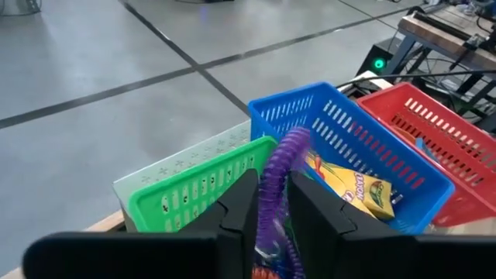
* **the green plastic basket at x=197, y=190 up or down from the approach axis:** down
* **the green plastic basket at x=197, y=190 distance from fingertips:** 7.4 centimeters
